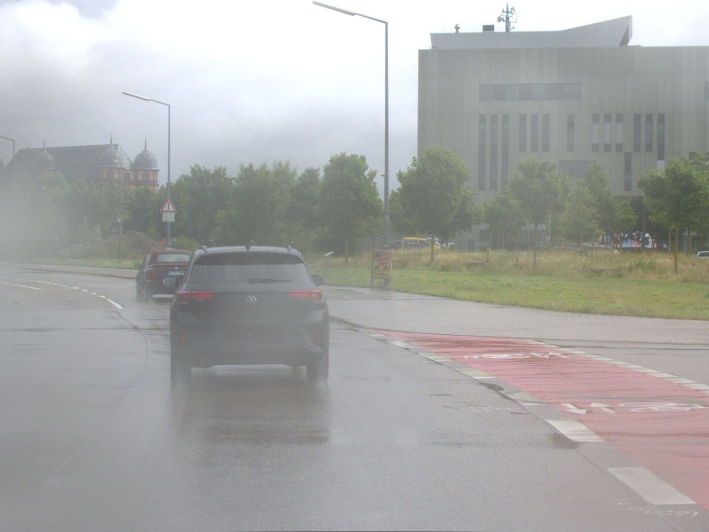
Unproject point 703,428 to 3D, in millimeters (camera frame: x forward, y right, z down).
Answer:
(12639, 2898, 1337)

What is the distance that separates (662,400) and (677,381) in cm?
218

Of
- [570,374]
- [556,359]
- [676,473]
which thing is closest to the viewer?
[676,473]

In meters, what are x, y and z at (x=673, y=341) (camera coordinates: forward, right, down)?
(23.81, 5.00, 1.17)

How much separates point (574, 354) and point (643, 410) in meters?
7.63

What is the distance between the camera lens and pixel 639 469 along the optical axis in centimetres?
1050

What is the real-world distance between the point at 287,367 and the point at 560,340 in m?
9.50

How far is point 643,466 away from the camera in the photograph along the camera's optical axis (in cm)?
1046

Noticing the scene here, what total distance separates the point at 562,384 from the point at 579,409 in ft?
8.05

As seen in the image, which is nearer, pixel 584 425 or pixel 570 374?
pixel 584 425

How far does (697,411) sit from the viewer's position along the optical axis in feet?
45.1

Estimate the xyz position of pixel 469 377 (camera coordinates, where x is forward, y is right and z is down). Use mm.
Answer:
(17944, 1355, 1314)

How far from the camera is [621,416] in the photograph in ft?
44.9

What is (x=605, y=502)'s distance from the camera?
29.5ft

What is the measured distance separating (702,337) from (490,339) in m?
3.42

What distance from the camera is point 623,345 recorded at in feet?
76.7

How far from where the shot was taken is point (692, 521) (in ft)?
27.4

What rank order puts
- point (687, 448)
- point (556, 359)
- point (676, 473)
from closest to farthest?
point (676, 473) < point (687, 448) < point (556, 359)

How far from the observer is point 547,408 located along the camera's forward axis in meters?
14.4

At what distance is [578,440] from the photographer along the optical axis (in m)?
12.0

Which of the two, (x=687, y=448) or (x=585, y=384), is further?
(x=585, y=384)

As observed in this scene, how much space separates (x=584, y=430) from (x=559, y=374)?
5.44m

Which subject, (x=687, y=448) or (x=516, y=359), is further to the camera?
(x=516, y=359)
